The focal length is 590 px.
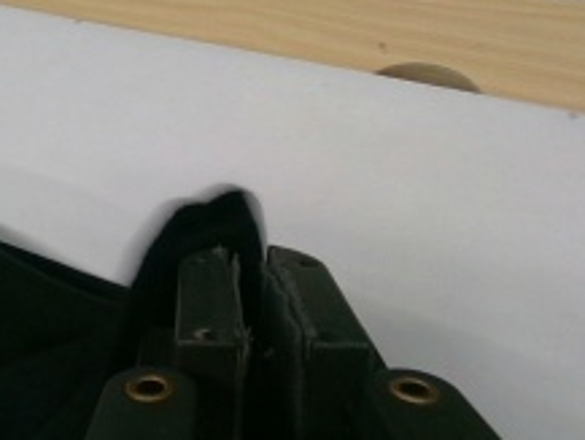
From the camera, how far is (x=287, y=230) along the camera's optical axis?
0.601ft

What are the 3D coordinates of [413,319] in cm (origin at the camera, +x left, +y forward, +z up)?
(-3.2, 16.5, -2.7)

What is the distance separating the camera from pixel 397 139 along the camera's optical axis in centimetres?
20.5

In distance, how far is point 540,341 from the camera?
161mm

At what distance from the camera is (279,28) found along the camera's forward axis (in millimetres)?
282

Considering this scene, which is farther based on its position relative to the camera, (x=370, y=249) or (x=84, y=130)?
(x=84, y=130)

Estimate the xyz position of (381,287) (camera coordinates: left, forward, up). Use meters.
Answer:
(-0.024, 0.171, -0.019)

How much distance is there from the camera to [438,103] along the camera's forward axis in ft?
0.704

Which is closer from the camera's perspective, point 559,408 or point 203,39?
point 559,408

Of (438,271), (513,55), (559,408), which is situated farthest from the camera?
(513,55)

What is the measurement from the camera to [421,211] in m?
0.186

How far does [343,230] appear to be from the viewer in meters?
0.183

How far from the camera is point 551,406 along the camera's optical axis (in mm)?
150

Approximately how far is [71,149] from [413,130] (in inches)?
4.74

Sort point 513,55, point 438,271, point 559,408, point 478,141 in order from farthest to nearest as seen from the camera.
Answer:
point 513,55, point 478,141, point 438,271, point 559,408

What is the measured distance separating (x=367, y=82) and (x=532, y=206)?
7.3 centimetres

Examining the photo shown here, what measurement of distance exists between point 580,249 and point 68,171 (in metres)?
0.162

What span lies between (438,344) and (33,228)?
13.0 centimetres

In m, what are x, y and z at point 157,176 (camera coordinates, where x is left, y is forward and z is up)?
(0.046, 0.198, 0.015)

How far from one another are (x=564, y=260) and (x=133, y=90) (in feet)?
0.517

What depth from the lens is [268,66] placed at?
0.759ft

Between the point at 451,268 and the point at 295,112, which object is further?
the point at 295,112
